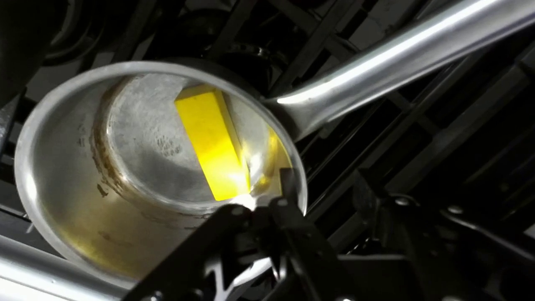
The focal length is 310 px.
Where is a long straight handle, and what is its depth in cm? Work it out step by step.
Location: (384, 62)
Opposite edges: (392, 36), (413, 79)
Apparent size = √((413 − 392)² + (79 − 36)²) = 48 px
Actual size ≈ 2.2 cm
Distance from the camera = focal length × actual size ÷ apparent size = 310 × 2.2 ÷ 48 = 14.2 cm
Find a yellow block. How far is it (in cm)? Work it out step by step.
Location: (213, 144)
Opposite edges: (195, 86), (232, 197)
Apparent size = √((232 − 195)² + (197 − 86)²) = 117 px
Actual size ≈ 8.3 cm
Distance from the camera = focal length × actual size ÷ apparent size = 310 × 8.3 ÷ 117 = 22.0 cm
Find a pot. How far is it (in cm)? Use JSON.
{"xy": [138, 121], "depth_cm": 22.1}
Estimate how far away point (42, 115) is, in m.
0.143
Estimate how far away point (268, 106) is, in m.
0.157
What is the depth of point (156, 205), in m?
0.238
